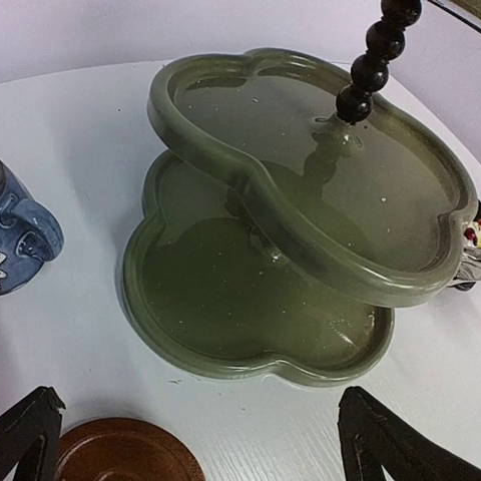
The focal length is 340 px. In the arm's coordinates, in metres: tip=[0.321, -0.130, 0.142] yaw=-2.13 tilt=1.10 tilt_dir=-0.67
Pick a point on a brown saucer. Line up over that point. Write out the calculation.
Brown saucer: pixel (114, 448)
Spot straight below the gripper: (157, 435)
Offset right in the picture ≈ -0.028 m
Offset up in the picture ≈ -0.012 m
Picture right, in the arm's axes = (cos(yaw), sin(yaw)) = (cos(-2.13), sin(-2.13)) = (-0.531, -0.848)
Picture up, in the arm's axes = (-sin(yaw), cos(yaw)) = (0.848, -0.531)
Move = offset right × picture right + offset up × picture up = -0.028 × (-0.531, -0.848) + (-0.012) × (0.848, -0.531) = (0.005, 0.030) m
Goal = tip + move = (0.321, -0.130) + (0.005, 0.030) = (0.326, -0.100) m
Distance to move = √(0.005² + 0.030²) = 0.030 m
Lined up already (within 0.02 m)? 0.030 ≥ 0.02, so no
